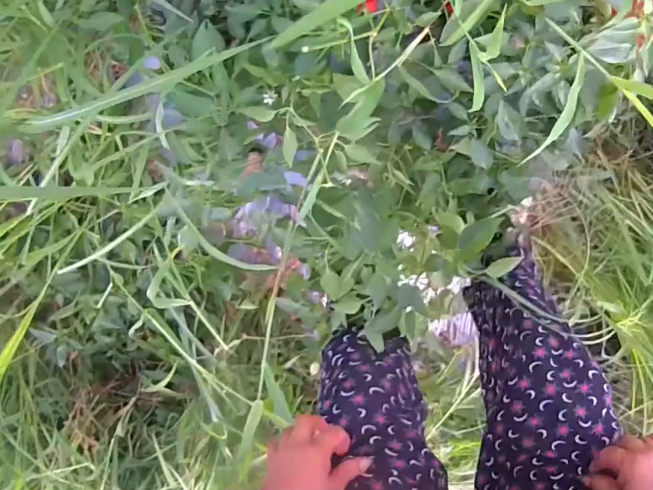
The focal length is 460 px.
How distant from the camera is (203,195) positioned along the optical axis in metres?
0.663

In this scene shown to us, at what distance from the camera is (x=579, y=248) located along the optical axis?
2.237 ft

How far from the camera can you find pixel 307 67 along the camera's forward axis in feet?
1.778

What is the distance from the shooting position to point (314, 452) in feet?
1.361

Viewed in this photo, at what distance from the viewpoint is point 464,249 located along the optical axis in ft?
1.634
